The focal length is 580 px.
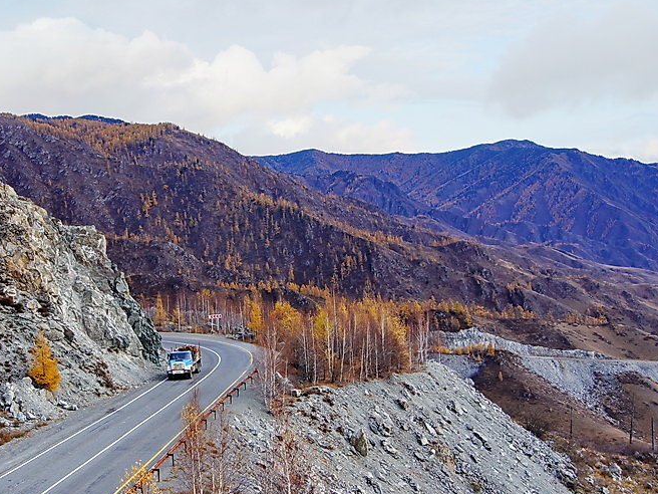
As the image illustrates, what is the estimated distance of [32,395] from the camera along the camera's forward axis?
33791 mm

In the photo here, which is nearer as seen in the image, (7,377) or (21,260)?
(7,377)

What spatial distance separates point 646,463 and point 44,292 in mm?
57984

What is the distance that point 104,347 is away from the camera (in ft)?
152

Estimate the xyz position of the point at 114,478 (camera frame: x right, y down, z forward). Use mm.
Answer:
(-9572, 10356, 24250)

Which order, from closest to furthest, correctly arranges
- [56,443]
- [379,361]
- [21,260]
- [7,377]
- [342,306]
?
[56,443] → [7,377] → [21,260] → [379,361] → [342,306]

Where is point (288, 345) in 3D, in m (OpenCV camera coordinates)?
(-4.40, 10.44, 60.05)

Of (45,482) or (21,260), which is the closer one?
(45,482)

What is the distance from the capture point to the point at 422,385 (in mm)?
56288

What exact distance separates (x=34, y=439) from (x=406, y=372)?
37932 mm

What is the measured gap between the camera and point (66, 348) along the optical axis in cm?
4051

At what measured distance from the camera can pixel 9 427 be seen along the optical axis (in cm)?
3017

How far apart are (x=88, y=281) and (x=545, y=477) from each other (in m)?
43.0

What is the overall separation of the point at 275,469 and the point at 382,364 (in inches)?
1689

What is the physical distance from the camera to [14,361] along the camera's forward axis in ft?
115

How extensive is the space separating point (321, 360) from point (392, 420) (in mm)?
12588

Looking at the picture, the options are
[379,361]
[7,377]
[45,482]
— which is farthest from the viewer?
[379,361]

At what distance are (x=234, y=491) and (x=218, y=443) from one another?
5.11m

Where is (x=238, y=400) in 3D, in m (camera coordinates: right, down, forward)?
(-6.48, 10.88, 39.92)

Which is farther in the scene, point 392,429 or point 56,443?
point 392,429

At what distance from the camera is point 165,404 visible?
37.5 meters

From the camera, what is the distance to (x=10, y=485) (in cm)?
2274

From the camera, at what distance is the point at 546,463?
173ft
